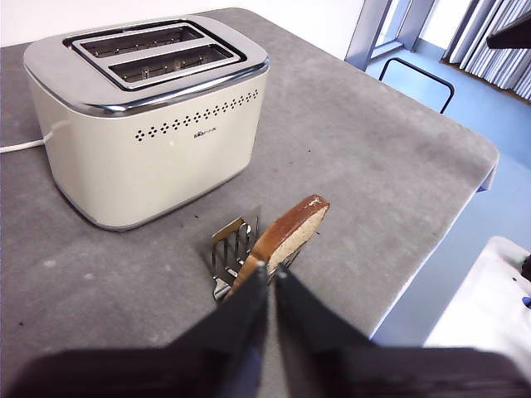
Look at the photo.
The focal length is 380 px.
Question: Does the toaster lie on the left-hand or right-hand side of the gripper?
(A) right (B) left
Answer: B

Question: Does the bread lie on the left-hand or right-hand side of the gripper?
(A) right (B) left
Answer: A

Question: What forward advance puts the fingertips level with the toaster?
(A) 254 mm (B) 942 mm (C) 1814 mm (D) 489 mm
Answer: A

Question: What's the forward offset of the bread from the fingertips along the tool axis?
(A) 183 mm (B) 392 mm (C) 839 mm (D) 85 mm
Answer: A

